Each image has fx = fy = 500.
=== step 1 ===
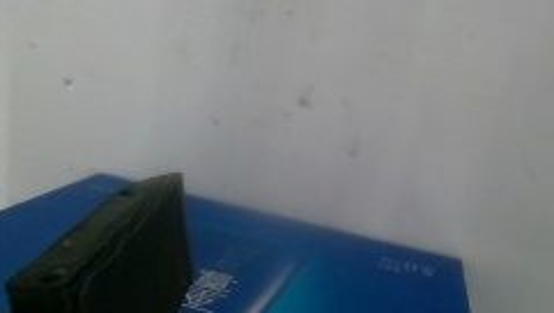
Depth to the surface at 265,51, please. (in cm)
30.2 cm
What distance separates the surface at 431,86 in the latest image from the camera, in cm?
28.0 cm
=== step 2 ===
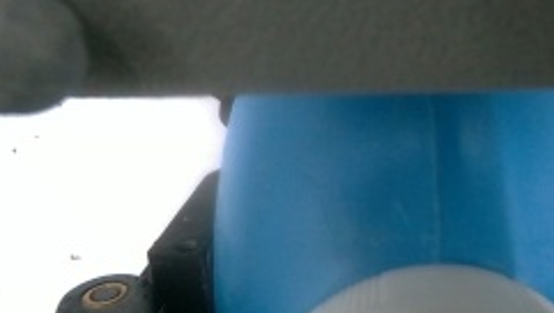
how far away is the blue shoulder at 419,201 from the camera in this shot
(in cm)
6.5 cm
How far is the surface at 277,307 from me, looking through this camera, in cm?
6.9 cm
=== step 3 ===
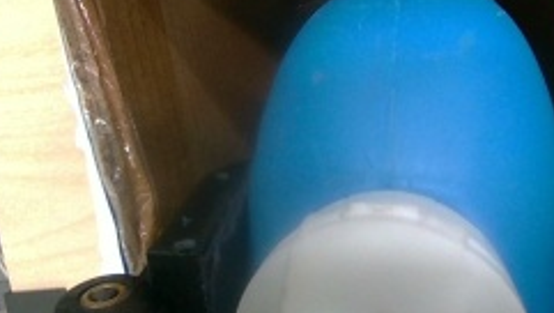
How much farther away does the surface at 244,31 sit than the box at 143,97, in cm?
6.0 cm
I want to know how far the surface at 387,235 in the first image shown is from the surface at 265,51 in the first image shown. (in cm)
13.5 cm
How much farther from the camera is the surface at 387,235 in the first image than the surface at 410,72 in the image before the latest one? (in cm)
26.7 cm
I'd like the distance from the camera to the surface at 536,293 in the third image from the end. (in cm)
29.1 cm
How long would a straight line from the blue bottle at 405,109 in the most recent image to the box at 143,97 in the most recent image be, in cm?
5.3 cm
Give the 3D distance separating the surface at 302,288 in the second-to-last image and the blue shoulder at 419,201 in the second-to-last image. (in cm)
2.0 cm
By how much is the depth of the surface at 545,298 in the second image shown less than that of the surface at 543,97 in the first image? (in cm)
20.3 cm
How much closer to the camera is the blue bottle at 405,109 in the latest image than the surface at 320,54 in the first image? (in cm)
21.7 cm
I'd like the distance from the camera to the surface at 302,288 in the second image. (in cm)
6.8 cm
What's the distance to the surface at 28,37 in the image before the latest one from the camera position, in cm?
4.1 cm
